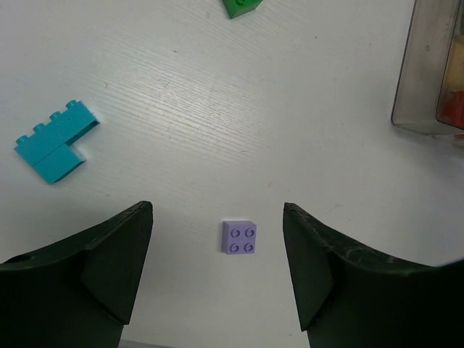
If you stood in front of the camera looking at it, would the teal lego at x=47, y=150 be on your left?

no

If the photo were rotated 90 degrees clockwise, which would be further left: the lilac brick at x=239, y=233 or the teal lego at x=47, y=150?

the lilac brick

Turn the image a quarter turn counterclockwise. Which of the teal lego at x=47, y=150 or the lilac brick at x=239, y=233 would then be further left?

the teal lego

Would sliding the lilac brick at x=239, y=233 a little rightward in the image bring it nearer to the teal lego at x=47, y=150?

no

